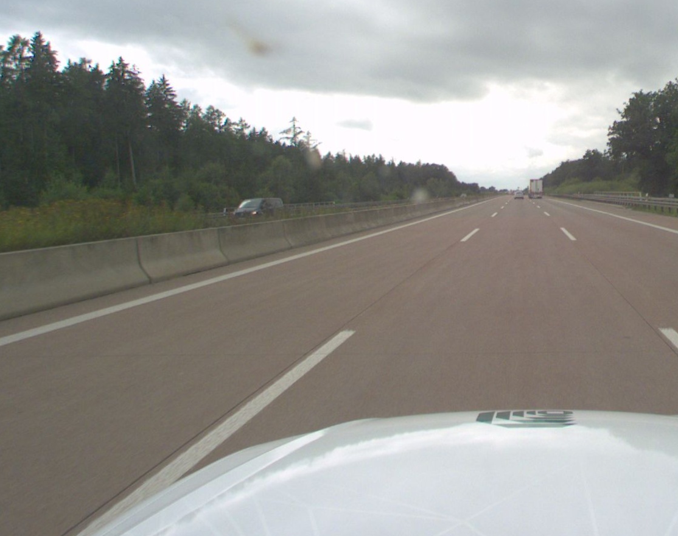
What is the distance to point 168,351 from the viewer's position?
264 inches

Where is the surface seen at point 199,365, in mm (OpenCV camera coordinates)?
(-1128, 831, 6103)

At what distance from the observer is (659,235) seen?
17145mm

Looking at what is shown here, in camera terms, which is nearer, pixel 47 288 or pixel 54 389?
pixel 54 389

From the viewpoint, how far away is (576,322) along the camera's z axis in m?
6.46

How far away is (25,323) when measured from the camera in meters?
8.68

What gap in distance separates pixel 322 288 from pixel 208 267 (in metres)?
4.21

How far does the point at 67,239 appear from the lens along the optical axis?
10592 millimetres

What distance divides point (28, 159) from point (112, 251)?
302 feet

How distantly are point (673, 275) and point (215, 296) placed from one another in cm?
751

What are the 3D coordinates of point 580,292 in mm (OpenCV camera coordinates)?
(3567, 420, 8293)

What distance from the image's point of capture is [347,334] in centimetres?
683

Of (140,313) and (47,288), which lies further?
(47,288)

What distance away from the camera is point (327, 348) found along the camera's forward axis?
6.24 metres

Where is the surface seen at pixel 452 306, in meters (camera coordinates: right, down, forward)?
(1.57, 0.53, 8.04)

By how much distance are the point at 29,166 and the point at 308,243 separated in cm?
8574

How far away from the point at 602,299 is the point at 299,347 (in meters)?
4.07

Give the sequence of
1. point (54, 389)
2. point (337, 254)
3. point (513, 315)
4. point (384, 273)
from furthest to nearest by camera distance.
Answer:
point (337, 254)
point (384, 273)
point (513, 315)
point (54, 389)

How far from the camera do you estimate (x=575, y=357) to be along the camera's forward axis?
5135mm

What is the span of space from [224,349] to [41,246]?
490 cm

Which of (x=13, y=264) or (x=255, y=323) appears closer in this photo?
(x=255, y=323)

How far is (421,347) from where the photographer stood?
236 inches

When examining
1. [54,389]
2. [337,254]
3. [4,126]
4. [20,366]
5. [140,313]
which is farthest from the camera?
[4,126]
